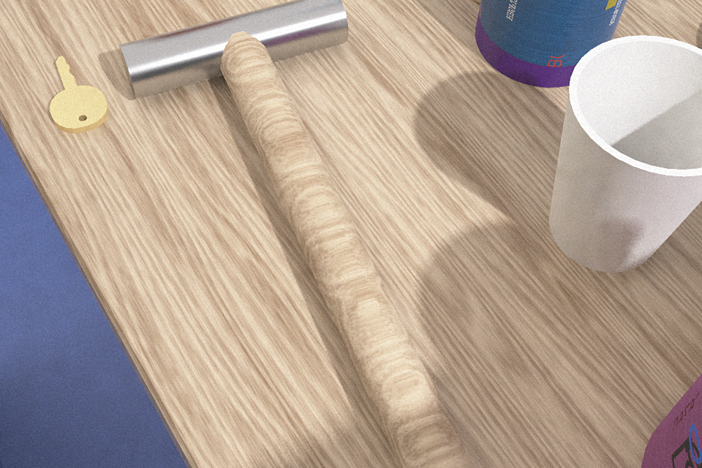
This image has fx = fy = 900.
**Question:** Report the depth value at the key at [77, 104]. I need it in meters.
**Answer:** 0.435

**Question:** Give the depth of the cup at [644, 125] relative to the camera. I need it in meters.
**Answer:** 0.390

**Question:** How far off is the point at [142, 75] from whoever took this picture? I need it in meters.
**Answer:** 0.425

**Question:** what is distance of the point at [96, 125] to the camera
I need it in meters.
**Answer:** 0.432

